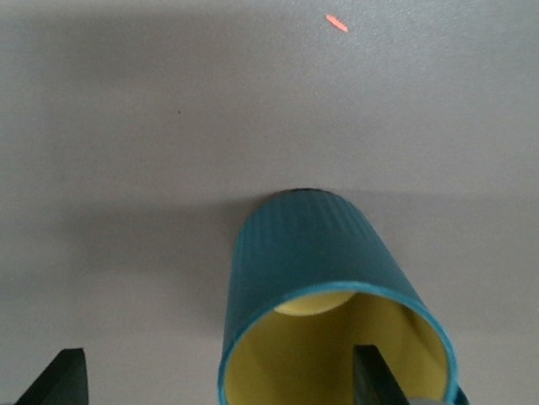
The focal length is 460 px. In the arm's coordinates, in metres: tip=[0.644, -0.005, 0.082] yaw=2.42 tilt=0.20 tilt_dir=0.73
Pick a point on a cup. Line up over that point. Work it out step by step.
Cup: at (325, 317)
Spot straight below the gripper: (220, 355)
Offset right in the image: about 0.049 m
Offset up in the image: about -0.035 m, after correcting for the viewing angle (in raw pixels, the point is above the landing spot)
Image right, in the arm's axes = (cos(yaw), sin(yaw)) = (cos(2.42), sin(2.42)) = (-0.751, 0.661)
Image up, in the arm's axes = (-sin(yaw), cos(yaw)) = (-0.661, -0.751)
Move = offset right * image right + offset up * image up = 0.049 * (-0.751, 0.661) + (-0.035) * (-0.661, -0.751) = (-0.014, 0.059) m
New position = tip + move = (0.644, -0.005) + (-0.014, 0.059) = (0.630, 0.054) m
Distance to move = sqrt((-0.014)^2 + 0.059^2) = 0.061 m
Lined up to begin with (within 0.02 m)? 0.061 >= 0.02, so no
